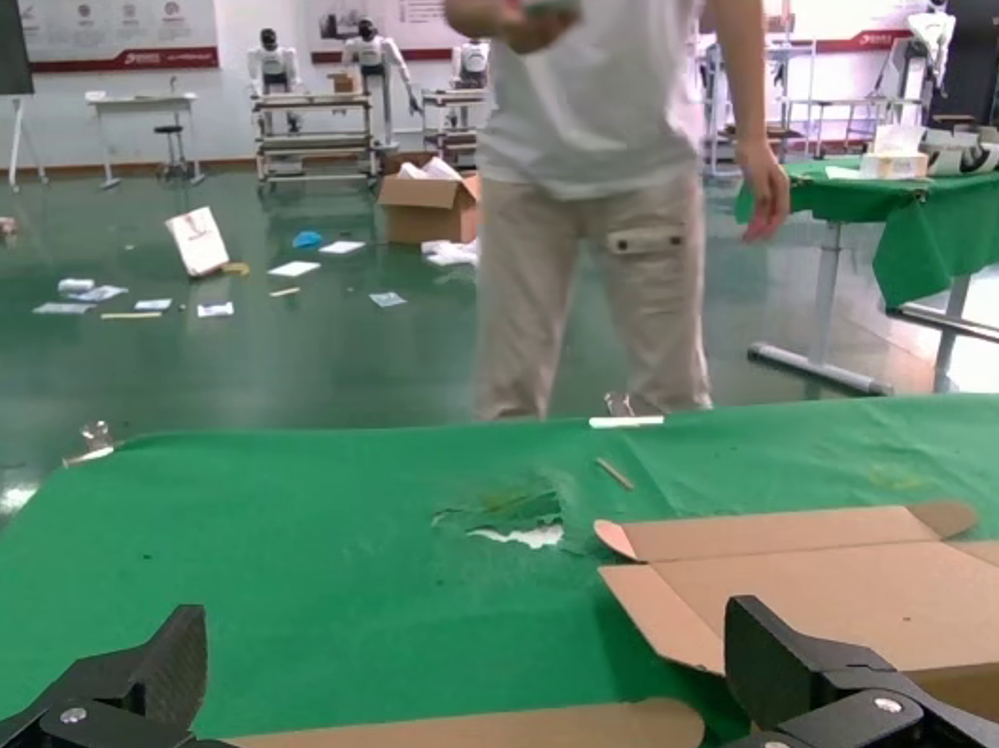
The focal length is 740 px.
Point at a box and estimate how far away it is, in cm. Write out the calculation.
Position in the image: (427, 210)
Opposite edges: (428, 180), (428, 240)
Size in the image = 240 - 180 = 60 px
True size ≈ 37.8 cm
Distance from the camera = focal length · true size / size in the image = 740 · 37.8 / 60 = 466.2 cm
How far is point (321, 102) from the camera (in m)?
6.876
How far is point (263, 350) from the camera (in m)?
3.126
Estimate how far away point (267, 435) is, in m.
0.743
